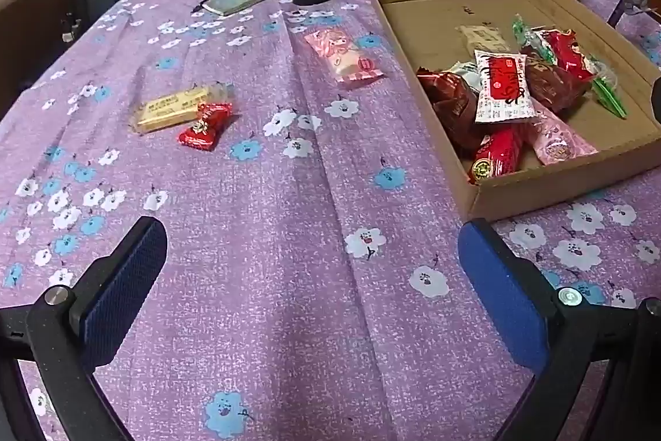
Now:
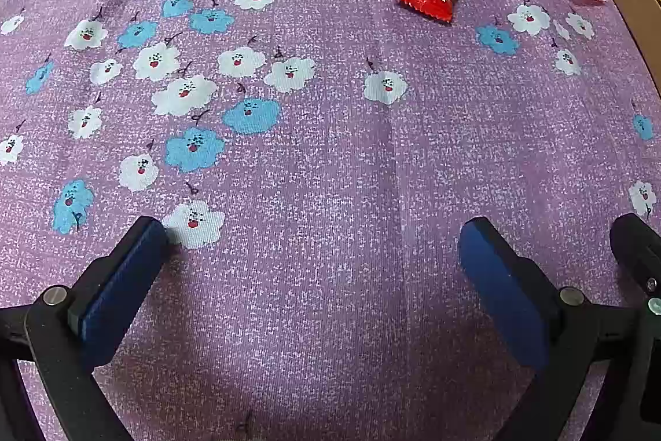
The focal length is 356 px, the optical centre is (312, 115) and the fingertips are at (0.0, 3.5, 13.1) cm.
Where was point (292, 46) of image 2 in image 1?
[118, 184]
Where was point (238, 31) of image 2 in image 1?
[96, 179]
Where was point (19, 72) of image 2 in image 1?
out of view
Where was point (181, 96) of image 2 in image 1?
[65, 218]
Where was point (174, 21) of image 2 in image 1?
[68, 176]
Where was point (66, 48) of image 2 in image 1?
[16, 196]
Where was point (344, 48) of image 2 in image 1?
[143, 181]
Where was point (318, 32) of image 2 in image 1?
[133, 173]
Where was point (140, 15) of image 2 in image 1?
[54, 174]
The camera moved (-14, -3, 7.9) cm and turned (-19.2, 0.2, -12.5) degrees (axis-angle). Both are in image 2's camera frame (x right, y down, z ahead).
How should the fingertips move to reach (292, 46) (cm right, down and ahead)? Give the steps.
Match in image 1: (118, 184)
Lens distortion: too large to triangulate
Depth ≈ 16.0 cm
Right of the camera = (x − centre x) × depth ÷ focal length = (292 − 312) × 16.0 ÷ 356 = -0.9 cm
Down from the camera = (y − centre y) × depth ÷ focal length = (46 − 115) × 16.0 ÷ 356 = -3.1 cm
Offset = (right, down, depth) − fingertips = (-0.9, -3.1, 16.0) − (0.0, 3.5, 13.1) = (-0.9, -6.6, 2.9) cm
Between the fingers? no
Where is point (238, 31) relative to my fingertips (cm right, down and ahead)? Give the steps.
Match in image 1: (96, 179)
Lens distortion: too large to triangulate
Depth ≈ 16.5 cm
Right of the camera ≈ -3.6 cm
Down from the camera ≈ -4.0 cm
Offset = (right, down, depth) − fingertips = (-3.6, -4.0, 16.5) − (0.0, 3.5, 13.1) = (-3.6, -7.5, 3.4) cm
Between the fingers? no
